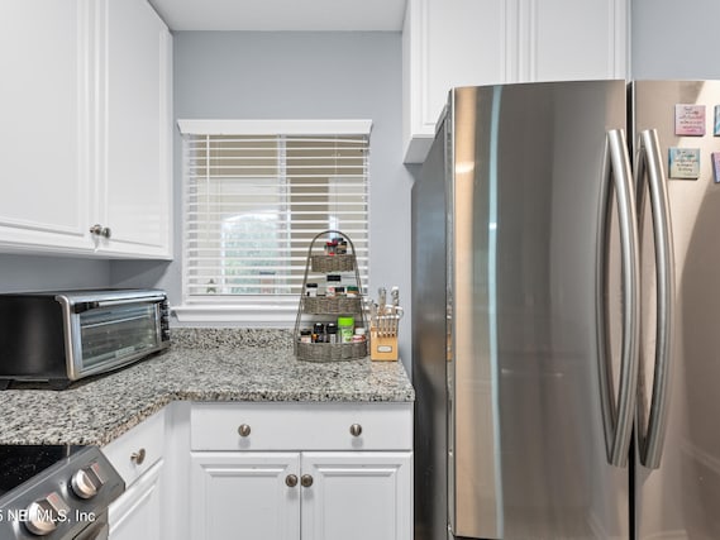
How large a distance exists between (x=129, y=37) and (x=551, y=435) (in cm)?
201

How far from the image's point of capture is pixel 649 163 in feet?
3.25

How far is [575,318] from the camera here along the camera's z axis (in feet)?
3.49

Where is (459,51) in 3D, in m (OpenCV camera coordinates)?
(0.39, -0.84, 1.69)

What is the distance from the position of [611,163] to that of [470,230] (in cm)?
35

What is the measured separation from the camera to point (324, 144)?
217 centimetres

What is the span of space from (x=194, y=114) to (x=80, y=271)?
2.96 feet

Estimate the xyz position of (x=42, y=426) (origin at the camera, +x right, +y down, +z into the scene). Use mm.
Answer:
(-755, 373, 1048)

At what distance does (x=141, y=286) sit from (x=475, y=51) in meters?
1.85

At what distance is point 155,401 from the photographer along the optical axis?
130 cm

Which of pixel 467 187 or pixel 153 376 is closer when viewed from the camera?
pixel 467 187

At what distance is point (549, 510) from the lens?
1.09 m

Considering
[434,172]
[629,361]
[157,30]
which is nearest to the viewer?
[629,361]

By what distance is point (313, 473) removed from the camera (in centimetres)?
144

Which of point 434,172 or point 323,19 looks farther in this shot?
point 323,19

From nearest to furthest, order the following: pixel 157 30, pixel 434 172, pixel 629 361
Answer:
pixel 629 361 → pixel 434 172 → pixel 157 30

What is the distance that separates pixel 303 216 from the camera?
2183 mm

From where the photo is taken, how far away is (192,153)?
2.18 metres

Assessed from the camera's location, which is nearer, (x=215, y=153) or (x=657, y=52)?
(x=657, y=52)

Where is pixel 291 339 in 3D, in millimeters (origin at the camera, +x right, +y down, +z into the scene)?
(-331, 338, 2136)

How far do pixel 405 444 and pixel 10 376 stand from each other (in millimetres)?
1259

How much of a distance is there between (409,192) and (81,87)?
1371mm

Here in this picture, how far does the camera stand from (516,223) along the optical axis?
3.58ft
